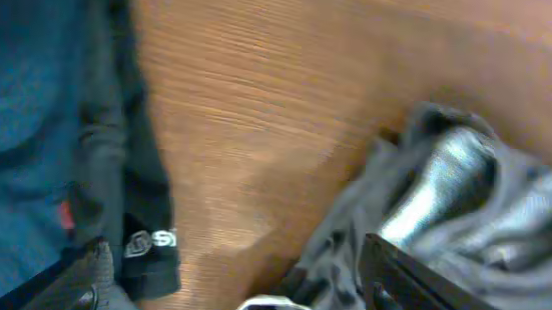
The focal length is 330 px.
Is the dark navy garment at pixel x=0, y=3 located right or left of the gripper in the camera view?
left
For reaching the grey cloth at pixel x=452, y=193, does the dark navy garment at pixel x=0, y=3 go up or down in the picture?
down
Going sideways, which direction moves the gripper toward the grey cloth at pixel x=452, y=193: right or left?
right
